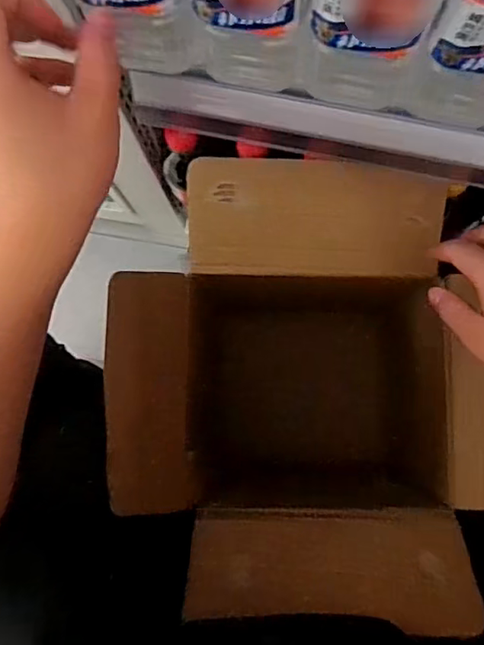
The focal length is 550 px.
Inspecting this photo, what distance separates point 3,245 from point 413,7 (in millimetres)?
247

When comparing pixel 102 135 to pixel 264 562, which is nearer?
pixel 102 135

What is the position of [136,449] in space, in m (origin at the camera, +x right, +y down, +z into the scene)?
(-0.089, 0.108, 0.486)

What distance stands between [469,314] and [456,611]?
23.9cm

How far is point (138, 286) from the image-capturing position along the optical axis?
0.481m

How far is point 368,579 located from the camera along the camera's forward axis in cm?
47.1

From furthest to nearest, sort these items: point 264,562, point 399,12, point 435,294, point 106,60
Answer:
point 264,562 > point 435,294 > point 106,60 > point 399,12

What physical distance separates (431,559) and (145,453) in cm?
26.1

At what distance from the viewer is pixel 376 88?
0.334m

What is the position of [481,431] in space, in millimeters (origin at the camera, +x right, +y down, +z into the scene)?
(228, 104, 515)

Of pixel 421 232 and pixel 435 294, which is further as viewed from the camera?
pixel 421 232

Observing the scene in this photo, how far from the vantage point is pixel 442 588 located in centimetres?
44.9

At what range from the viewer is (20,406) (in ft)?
1.232

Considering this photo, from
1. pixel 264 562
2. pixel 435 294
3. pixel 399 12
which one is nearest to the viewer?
pixel 399 12

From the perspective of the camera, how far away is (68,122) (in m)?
0.286

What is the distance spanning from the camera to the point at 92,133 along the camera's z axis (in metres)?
0.296

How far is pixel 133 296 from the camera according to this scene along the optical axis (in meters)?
0.476

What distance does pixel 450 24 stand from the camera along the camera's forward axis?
27.2 centimetres

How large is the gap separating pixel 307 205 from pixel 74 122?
0.971 ft

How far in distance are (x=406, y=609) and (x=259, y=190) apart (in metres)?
0.390

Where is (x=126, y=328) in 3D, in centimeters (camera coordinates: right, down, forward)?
(-9.5, 0.4, 47.2)

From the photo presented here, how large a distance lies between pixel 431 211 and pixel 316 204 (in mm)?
110

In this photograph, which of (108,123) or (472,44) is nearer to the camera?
(472,44)
